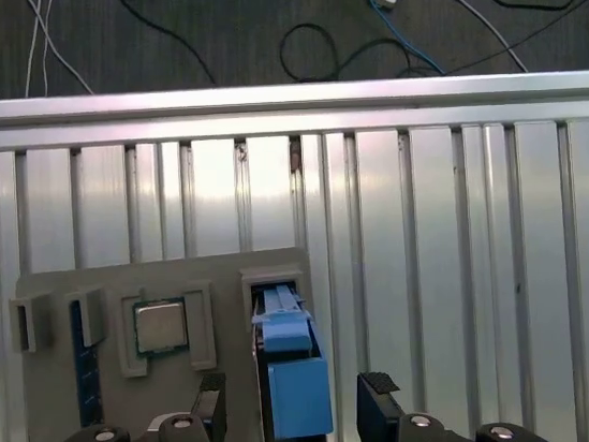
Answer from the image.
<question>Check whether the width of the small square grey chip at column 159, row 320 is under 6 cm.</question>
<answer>yes</answer>
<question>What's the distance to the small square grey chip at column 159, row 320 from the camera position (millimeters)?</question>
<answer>Looks like 287 mm.</answer>
